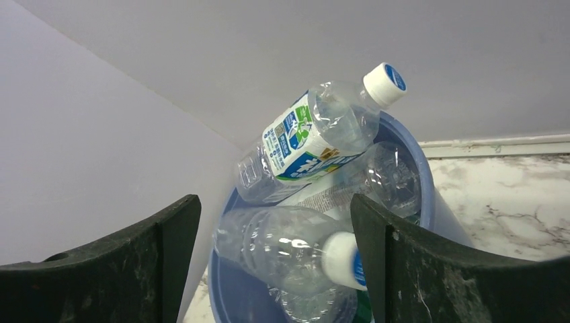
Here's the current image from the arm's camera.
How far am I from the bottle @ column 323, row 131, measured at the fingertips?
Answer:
It's 9.9cm.
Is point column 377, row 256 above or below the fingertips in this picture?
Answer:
Point column 377, row 256 appears below the fingertips in the picture.
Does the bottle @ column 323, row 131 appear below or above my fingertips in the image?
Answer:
In the image, the bottle @ column 323, row 131 is above the fingertips.
